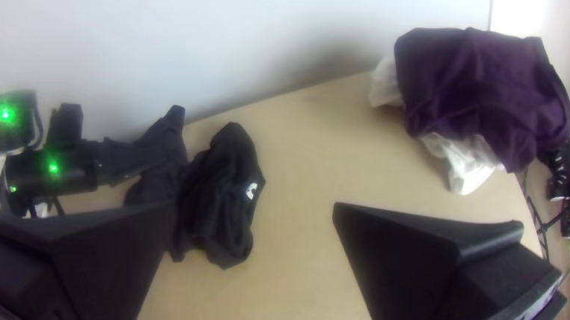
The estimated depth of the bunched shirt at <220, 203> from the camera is 14.8 in.
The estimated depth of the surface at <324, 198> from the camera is 15.1 in.
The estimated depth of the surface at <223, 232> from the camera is 14.2 in.
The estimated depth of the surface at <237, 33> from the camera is 20.9 in.
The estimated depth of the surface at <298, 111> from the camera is 19.6 in.
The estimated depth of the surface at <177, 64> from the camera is 22.8 in.
